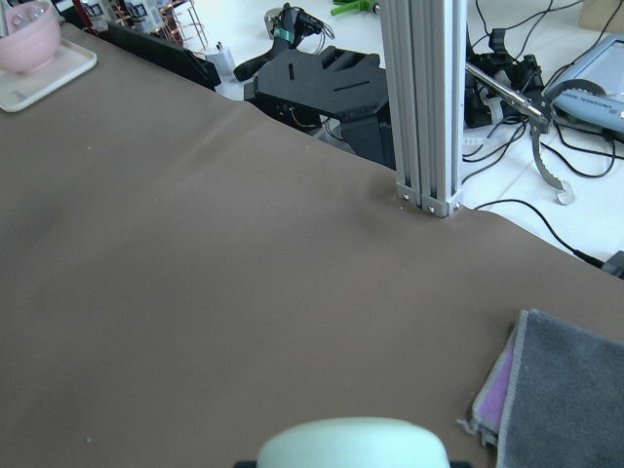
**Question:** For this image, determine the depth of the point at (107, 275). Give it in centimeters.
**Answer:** The camera is 54.0 centimeters from the point at (107, 275).

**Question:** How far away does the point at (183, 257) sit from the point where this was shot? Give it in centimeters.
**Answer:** Approximately 53.2 centimeters.

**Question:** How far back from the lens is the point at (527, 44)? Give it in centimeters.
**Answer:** Close to 86.1 centimeters.

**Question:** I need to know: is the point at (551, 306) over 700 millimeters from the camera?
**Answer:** no

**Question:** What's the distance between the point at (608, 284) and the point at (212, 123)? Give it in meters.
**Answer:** They're about 0.570 meters apart.

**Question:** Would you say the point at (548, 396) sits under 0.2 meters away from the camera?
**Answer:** no

